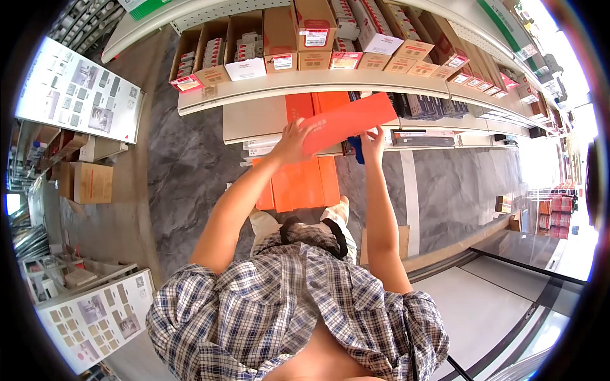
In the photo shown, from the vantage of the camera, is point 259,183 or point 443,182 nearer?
point 259,183

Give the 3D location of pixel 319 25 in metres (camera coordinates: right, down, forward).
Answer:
(0.031, -0.336, 0.312)

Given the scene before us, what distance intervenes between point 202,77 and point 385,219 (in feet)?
1.93

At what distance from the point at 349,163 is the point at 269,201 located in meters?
0.66

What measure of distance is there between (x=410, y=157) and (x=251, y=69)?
4.857 feet

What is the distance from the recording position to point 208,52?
1.302 ft

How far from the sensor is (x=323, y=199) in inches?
49.02

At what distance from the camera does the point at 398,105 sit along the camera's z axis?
85.6 centimetres

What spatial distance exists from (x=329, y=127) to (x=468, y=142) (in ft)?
5.83

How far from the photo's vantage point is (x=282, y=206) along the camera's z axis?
1.24 meters

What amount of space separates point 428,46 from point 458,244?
193.5 cm

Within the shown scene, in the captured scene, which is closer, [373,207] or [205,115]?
[373,207]

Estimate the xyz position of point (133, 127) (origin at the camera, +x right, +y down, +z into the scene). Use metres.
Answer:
(-1.736, -0.569, 1.339)

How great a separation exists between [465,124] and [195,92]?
1.86m

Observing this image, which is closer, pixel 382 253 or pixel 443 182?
pixel 382 253

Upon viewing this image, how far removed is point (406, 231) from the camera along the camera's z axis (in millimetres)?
1490

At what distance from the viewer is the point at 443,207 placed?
151.8cm

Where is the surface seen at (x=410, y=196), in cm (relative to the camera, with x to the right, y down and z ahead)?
(89.9, 10.7, 148.2)

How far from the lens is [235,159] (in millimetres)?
1412

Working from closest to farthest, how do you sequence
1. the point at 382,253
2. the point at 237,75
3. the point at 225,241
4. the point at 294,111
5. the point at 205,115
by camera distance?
the point at 225,241, the point at 382,253, the point at 237,75, the point at 294,111, the point at 205,115

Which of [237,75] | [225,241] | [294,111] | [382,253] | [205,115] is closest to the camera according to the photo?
[225,241]

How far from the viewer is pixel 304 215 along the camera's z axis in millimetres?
1452

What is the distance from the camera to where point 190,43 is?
17.85 inches
